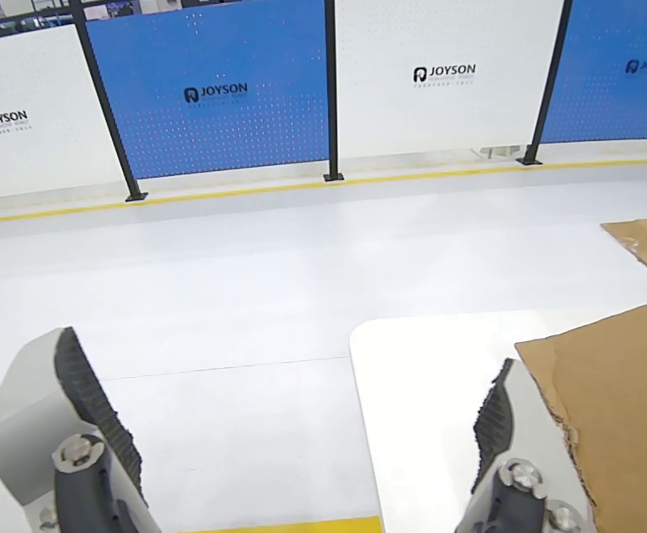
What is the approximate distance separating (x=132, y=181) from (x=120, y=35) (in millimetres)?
791

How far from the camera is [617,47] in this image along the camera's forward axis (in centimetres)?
266.3

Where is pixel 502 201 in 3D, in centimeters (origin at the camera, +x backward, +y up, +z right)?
(-243.1, 36.2, 101.4)

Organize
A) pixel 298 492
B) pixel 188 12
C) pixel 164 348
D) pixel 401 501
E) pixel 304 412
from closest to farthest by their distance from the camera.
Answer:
pixel 401 501 < pixel 298 492 < pixel 304 412 < pixel 164 348 < pixel 188 12

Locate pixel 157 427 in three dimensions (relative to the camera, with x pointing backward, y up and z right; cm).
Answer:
(-116.1, -50.2, -52.5)

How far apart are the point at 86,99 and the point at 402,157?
2000 mm

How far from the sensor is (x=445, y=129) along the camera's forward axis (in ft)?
9.153

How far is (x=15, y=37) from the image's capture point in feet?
7.160

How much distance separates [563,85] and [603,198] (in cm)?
79.1

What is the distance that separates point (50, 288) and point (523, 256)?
7.337 ft

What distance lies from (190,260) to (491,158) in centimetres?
220.2

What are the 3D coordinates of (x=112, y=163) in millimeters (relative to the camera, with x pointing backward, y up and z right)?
(-2560, 659, -1335)

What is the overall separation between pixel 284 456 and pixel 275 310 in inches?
26.63

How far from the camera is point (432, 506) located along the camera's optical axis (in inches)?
12.37

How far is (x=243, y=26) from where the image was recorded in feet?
7.807

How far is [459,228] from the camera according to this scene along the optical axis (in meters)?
2.171

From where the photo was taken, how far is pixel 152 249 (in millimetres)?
2083

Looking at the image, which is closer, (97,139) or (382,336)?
(382,336)

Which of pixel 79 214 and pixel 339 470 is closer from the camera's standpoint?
pixel 339 470

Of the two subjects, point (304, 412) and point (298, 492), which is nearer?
point (298, 492)

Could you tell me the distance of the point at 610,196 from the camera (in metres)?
2.479

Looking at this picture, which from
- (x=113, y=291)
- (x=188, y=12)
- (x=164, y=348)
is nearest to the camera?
(x=164, y=348)

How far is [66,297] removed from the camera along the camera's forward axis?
5.706 ft
